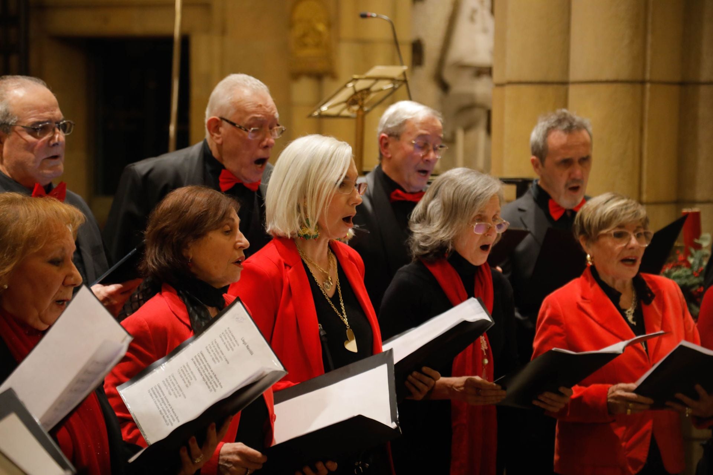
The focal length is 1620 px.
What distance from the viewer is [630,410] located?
5398 millimetres

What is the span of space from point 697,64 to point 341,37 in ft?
14.5

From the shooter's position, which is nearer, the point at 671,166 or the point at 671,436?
the point at 671,436

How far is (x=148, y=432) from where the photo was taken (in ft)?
11.9

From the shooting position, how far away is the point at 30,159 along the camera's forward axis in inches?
227

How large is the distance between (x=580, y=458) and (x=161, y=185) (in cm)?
226

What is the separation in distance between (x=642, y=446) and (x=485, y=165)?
9014 millimetres

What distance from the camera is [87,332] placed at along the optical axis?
10.4 ft

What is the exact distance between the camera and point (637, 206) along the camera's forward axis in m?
6.13

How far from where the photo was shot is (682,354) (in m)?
4.87

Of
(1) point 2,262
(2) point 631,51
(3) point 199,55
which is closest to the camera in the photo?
(1) point 2,262

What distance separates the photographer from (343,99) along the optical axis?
37.0 ft

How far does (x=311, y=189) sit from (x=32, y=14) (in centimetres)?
1053

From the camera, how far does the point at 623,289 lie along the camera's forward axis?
20.1ft

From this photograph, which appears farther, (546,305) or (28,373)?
(546,305)

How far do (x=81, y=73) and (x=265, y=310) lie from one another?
36.8ft

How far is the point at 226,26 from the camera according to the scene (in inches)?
568

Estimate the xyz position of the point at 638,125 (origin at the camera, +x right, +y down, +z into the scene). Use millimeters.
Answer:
(1734, -691, 9961)

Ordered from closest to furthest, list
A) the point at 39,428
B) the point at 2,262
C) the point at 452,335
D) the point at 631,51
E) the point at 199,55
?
the point at 39,428 → the point at 2,262 → the point at 452,335 → the point at 631,51 → the point at 199,55

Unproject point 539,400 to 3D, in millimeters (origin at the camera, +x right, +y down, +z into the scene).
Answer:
(613, 546, 5430)

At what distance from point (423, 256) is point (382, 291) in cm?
115

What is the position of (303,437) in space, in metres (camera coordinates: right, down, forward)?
(-0.13, 0.49, 4.01)

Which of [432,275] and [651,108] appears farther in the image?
[651,108]
